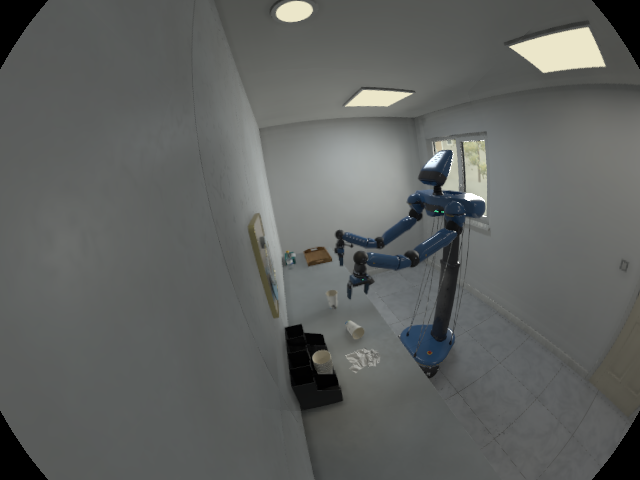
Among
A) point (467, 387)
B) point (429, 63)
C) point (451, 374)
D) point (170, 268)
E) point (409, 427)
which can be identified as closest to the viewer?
point (170, 268)

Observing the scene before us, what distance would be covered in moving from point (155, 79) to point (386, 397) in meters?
1.290

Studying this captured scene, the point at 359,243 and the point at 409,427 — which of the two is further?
the point at 359,243

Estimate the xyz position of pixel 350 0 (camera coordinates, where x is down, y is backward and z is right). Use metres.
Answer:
(-0.958, -0.486, 0.122)

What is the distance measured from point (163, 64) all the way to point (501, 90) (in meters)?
2.609

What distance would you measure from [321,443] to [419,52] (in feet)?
7.101

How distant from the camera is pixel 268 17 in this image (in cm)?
55.2

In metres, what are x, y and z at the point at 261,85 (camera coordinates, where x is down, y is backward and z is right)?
(-1.145, -1.298, -0.433)

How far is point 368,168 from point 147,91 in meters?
3.267

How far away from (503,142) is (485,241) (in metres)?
1.253

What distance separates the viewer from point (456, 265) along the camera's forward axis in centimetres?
143.7

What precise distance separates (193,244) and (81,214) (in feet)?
0.666

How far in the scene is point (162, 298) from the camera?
17.5 centimetres

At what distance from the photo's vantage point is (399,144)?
3125 millimetres

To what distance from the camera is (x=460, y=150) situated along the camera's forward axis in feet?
7.772

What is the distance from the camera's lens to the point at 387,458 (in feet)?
1.733

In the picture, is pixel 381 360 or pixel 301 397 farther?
pixel 381 360

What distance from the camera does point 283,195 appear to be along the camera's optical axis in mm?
3030

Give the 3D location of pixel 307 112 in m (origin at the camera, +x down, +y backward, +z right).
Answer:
(-1.536, -2.324, -0.151)

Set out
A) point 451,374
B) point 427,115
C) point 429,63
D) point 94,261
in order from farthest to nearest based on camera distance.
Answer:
1. point 427,115
2. point 451,374
3. point 429,63
4. point 94,261

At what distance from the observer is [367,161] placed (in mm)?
3115

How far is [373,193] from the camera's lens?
129.17 inches

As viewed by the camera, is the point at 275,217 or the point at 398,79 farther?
the point at 275,217
